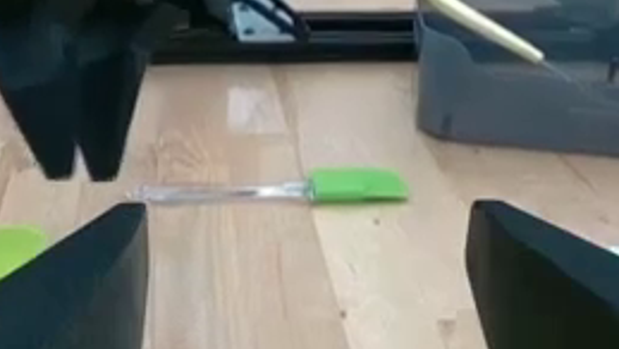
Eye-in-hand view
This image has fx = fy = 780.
Input: Verify: the point at <385, 94> has smaller depth from the camera than the point at <84, 311>.
Output: No
Input: Could you figure out which of the point at <63, 335> and the point at <450, 266> is farther away?
Output: point at <450, 266>
Input: Looking at this photo, what's the depth of the point at <173, 17> (centimetres)? Leave out the unit.
Output: 32.0
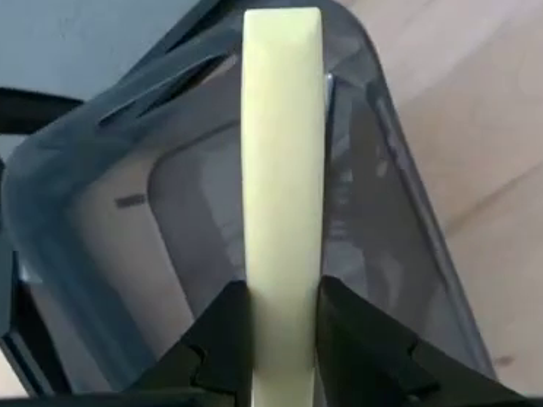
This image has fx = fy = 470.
Input: Verify: the point at <124, 13> has smaller depth from the camera than the point at <224, 193>.
Output: No
Input: Could you figure out which of the point at <278, 213> and the point at <426, 8> is farther away?
Output: point at <426, 8>
Input: Looking at this photo, what's the depth of the point at <155, 276> (centimetres)? Leave out the unit.
Output: 24.2
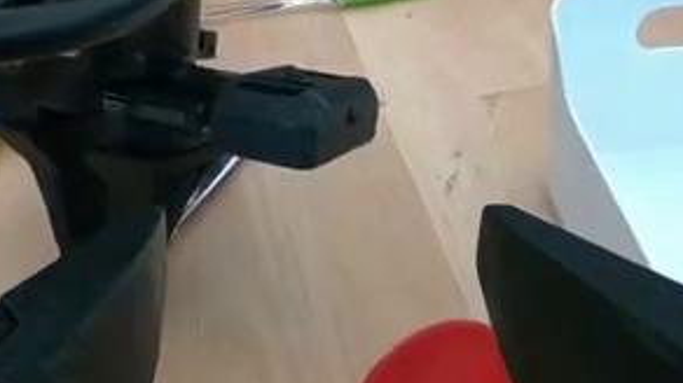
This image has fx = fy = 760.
Input: Verify: the point at <663, 321> has smaller depth from the camera than the point at <190, 216>.
Output: Yes
Input: Could you figure out which of the point at <394, 82> and the point at <417, 281> is farther away?
Output: point at <394, 82>
Input: Looking at this photo, what's the depth of the point at <625, 108> (centimetres)? Leave out the unit.
Output: 32.0
